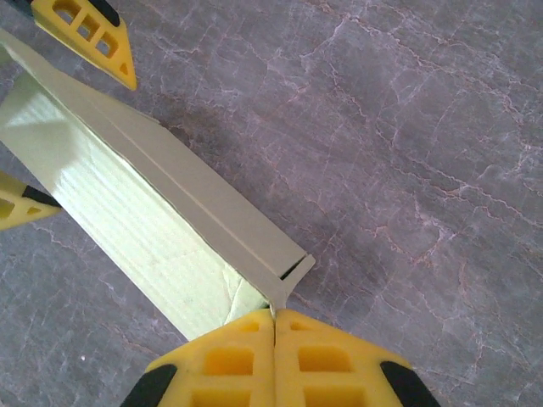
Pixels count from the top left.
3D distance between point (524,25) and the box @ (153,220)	25.3 centimetres
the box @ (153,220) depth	12.5 centimetres
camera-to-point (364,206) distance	21.9 centimetres
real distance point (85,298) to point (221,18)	23.4 centimetres
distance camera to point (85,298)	24.7 centimetres
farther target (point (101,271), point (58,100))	point (101,271)
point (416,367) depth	20.6 centimetres
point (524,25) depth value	21.1 centimetres
